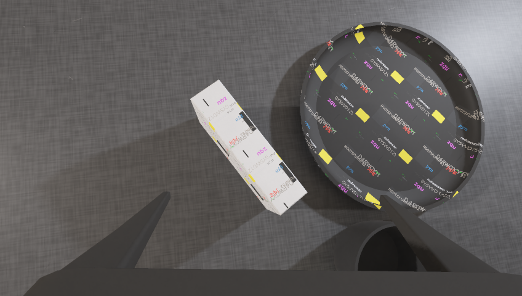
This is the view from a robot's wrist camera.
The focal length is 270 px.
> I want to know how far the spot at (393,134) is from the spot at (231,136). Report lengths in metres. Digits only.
0.201
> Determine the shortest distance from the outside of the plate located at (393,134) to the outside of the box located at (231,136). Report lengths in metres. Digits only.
0.040
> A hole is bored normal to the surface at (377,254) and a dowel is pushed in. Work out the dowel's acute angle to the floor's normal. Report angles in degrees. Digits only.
0
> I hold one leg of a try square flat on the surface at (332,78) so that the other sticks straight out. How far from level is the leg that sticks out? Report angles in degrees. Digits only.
90
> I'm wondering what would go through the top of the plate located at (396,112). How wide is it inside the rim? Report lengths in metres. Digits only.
0.210
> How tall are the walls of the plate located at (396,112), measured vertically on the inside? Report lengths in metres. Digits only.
0.015
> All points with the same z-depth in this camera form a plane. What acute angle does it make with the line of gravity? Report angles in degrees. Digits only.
78
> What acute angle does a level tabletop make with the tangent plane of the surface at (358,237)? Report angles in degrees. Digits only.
89
